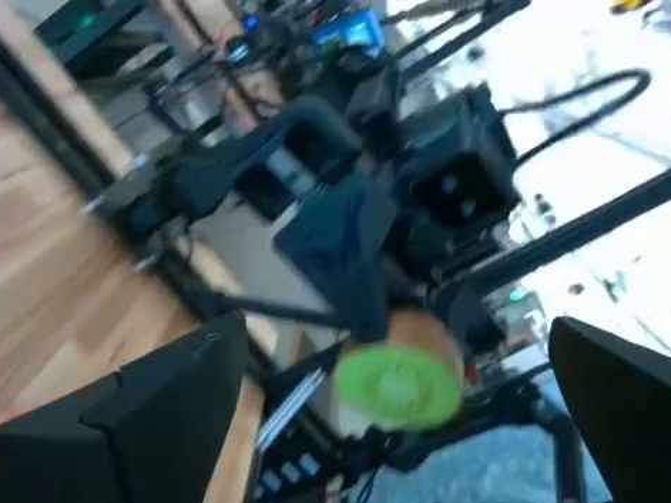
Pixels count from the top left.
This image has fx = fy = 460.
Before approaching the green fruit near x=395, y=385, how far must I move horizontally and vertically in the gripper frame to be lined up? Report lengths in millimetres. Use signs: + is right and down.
(6, 51)
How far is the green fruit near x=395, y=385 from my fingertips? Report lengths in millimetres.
75
